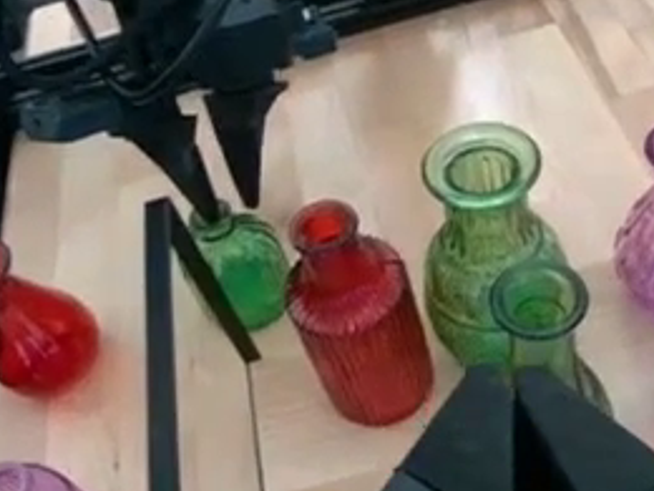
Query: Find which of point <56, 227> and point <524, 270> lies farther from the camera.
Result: point <56, 227>
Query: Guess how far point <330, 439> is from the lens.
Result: 42.3 centimeters
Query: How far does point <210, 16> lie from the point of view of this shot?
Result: 42.1 centimeters
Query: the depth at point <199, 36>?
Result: 41.6 centimeters
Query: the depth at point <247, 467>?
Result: 45.9 centimeters
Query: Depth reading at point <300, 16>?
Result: 43.3 centimeters
